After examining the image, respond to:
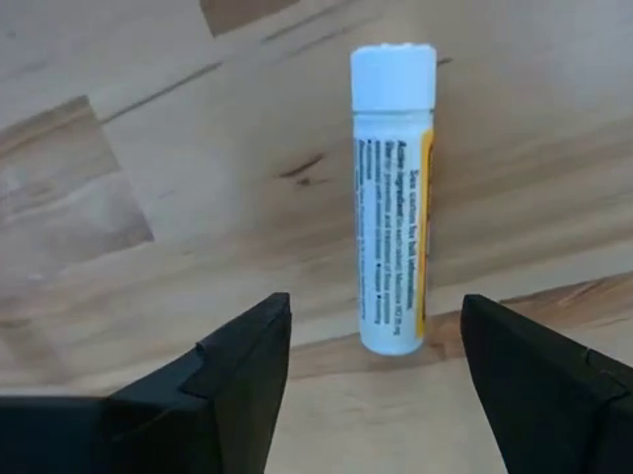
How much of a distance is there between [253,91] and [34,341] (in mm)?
126

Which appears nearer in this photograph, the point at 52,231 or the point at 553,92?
the point at 553,92

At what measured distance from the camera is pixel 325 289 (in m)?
0.129

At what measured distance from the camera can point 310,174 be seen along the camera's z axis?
11.8cm

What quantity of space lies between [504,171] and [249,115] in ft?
0.224

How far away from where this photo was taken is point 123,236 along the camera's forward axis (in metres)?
0.138

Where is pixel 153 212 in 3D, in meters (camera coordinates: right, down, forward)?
(-0.049, -0.007, 0.133)

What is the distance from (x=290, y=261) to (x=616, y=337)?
3.77 inches

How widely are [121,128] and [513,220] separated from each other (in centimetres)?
11.2

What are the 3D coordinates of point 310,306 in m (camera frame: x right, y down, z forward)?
(-0.002, 0.021, 0.132)

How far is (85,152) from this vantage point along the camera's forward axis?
0.131 m

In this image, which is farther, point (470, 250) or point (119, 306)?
point (119, 306)

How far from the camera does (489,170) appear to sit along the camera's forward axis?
107mm

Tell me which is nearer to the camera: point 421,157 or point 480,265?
point 421,157

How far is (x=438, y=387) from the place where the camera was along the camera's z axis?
0.433 ft

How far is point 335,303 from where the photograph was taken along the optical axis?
13.0cm

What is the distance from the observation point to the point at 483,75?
100mm

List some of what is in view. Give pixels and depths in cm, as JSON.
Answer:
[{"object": "white tube", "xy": [392, 198], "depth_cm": 9.6}]
